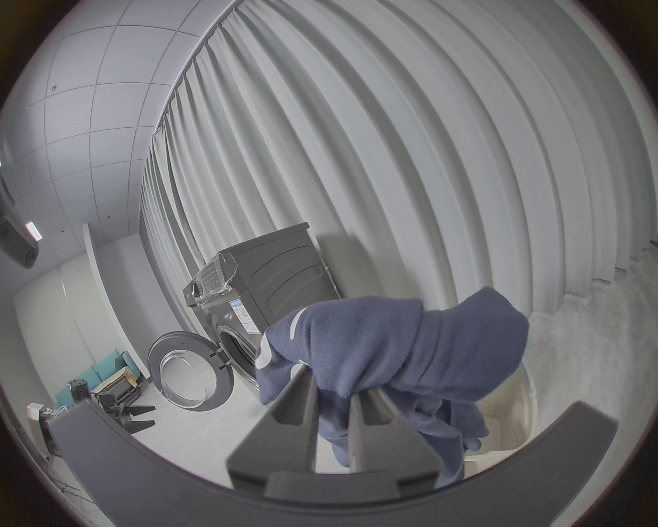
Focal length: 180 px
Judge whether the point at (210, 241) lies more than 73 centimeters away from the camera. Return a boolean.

true

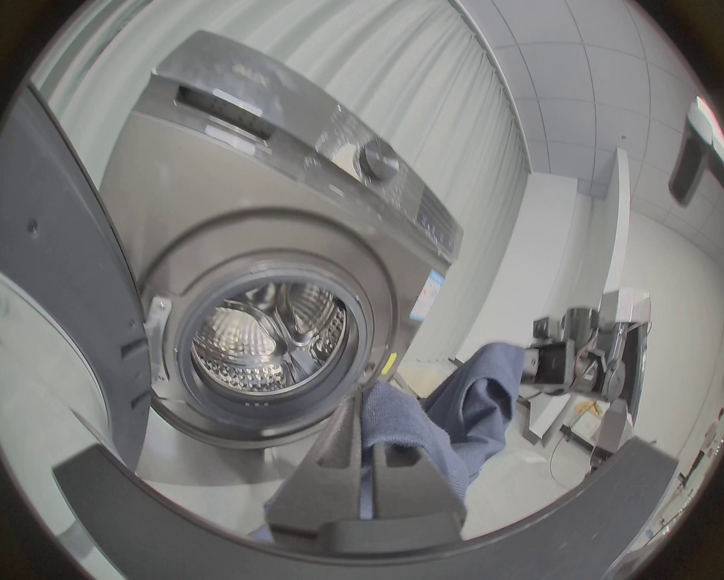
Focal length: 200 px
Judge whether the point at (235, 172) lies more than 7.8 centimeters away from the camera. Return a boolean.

true

